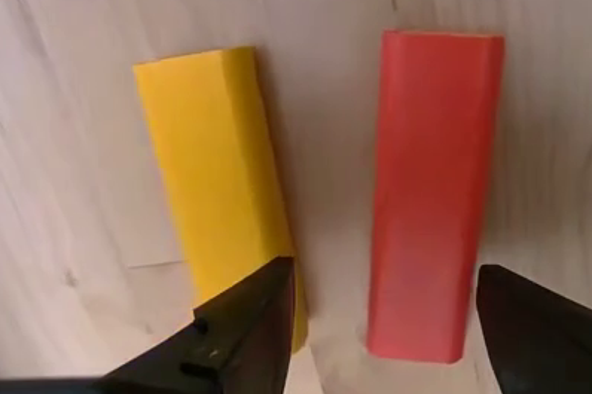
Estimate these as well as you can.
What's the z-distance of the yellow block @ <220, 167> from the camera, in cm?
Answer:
10.6 centimetres
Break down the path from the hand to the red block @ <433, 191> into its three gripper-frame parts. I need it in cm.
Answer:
0.6 centimetres to the right / 2.3 centimetres up / 0.2 centimetres back
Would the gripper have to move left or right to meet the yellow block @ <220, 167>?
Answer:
left
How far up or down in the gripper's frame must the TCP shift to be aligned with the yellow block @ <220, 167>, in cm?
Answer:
2.6 centimetres up
